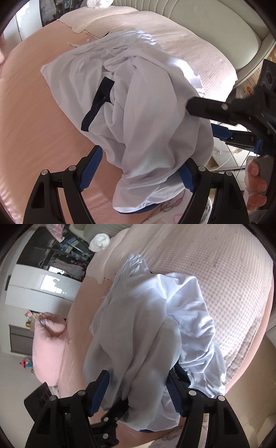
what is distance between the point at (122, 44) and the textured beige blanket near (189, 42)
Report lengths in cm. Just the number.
26.2
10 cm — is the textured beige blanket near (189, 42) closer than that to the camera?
No
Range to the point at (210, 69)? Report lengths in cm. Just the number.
25.5
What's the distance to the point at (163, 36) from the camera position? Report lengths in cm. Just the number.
30.6
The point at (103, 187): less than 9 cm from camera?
No
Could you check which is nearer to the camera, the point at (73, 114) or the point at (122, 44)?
point at (73, 114)
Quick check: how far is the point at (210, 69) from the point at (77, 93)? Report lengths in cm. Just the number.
38.9
